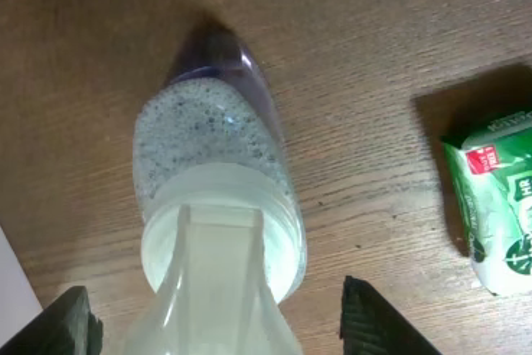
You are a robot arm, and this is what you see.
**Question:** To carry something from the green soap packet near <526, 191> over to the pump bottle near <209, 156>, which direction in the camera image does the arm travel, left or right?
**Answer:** left

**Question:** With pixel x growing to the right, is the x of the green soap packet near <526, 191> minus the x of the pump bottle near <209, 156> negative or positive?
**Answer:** positive

